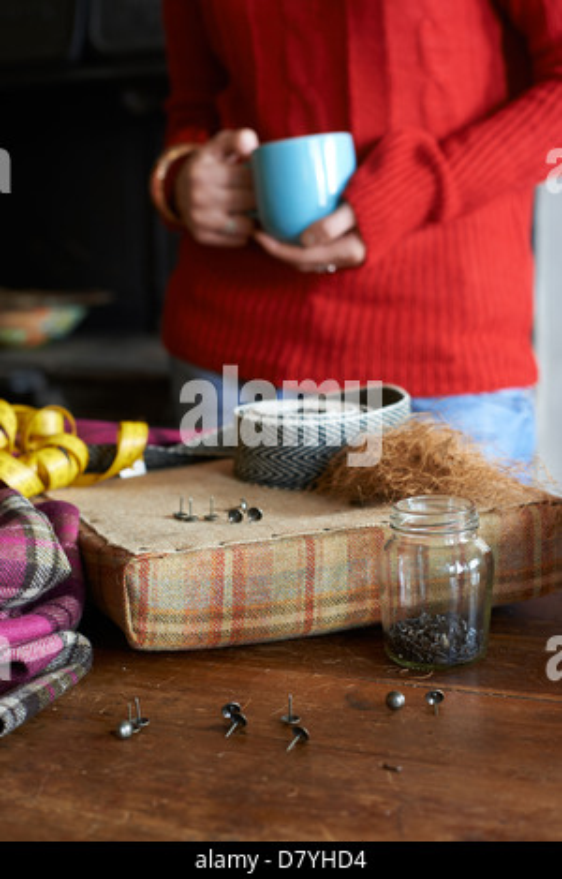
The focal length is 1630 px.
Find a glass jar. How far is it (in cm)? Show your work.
Location: (435, 583)
Edge pixels: (435, 495), (435, 668)
Span in the image = 668 − 495 = 173 px
Real span ≈ 11.5 cm
Distance = focal length × real span / span in the image = 1630 × 11.5 / 173 = 108.4 cm
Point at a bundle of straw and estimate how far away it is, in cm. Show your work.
Location: (428, 471)
Edge pixels: (328, 465), (549, 495)
Span in the image = √((549 − 328)² + (495 − 465)²) = 223 px
Real span ≈ 16.1 cm
Distance = focal length × real span / span in the image = 1630 × 16.1 / 223 = 117.7 cm
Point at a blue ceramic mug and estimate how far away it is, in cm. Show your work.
Location: (300, 180)
Edge pixels: (261, 223), (345, 132)
Span in the image = √((345 − 261)² + (223 − 132)²) = 124 px
Real span ≈ 10.8 cm
Distance = focal length × real span / span in the image = 1630 × 10.8 / 124 = 142.0 cm
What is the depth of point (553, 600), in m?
1.191
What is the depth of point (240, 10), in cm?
149.3
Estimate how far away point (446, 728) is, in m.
1.004
